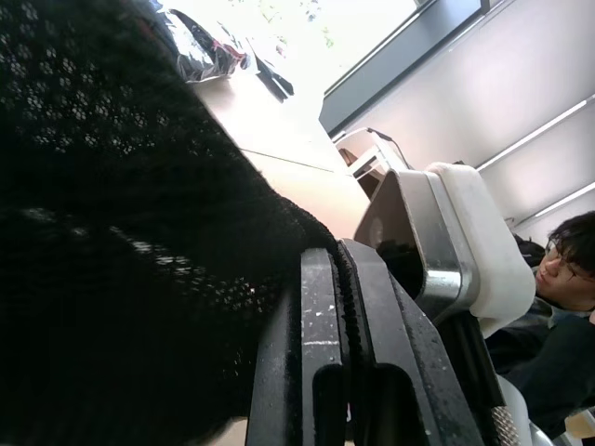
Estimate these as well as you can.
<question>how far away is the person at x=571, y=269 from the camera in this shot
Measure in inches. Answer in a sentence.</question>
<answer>Relative to the camera, the person at x=571, y=269 sits at a depth of 32.6 inches.</answer>
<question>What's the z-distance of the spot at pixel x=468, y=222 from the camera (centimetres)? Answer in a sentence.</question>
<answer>The z-distance from the camera to the spot at pixel x=468, y=222 is 10.5 centimetres.</answer>
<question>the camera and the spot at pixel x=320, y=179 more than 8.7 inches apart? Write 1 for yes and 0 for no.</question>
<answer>1</answer>
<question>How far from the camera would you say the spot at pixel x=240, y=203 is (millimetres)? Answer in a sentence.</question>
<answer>The spot at pixel x=240, y=203 sits 83 millimetres from the camera.</answer>
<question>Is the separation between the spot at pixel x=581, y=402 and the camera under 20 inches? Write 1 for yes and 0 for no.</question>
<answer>0</answer>
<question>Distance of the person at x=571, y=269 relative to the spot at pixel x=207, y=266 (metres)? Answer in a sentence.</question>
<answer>Measured point to point, the spot at pixel x=207, y=266 and the person at x=571, y=269 are 0.990 metres apart.</answer>
